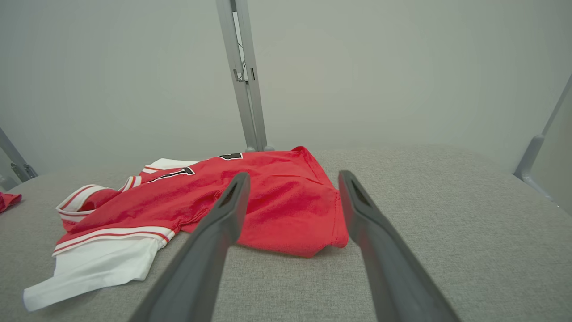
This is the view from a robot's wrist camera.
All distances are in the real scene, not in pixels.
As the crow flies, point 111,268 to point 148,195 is 9.7 cm.
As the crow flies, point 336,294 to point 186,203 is 21.4 cm.
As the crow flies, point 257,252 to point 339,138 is 57.3 cm.
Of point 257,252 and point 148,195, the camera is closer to point 257,252.
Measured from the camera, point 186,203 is 29.6 cm away.
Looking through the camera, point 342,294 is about 21.6 cm away.
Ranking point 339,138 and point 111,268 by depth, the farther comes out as point 339,138.
